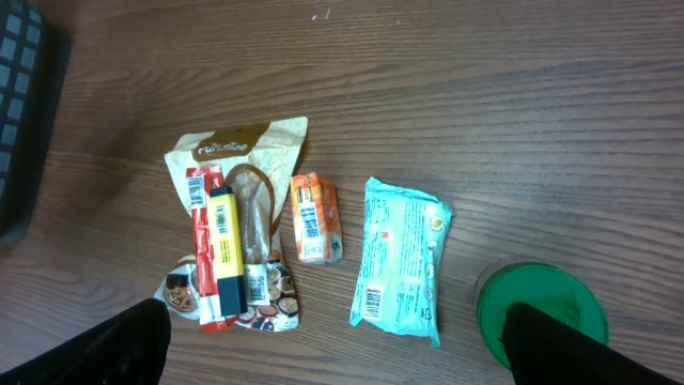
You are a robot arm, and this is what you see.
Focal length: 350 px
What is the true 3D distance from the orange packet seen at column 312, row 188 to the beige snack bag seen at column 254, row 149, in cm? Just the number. 8.0
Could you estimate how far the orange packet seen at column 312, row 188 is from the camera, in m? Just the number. 0.294
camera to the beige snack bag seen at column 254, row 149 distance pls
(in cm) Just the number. 33.4
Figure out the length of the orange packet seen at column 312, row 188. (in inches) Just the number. 2.9
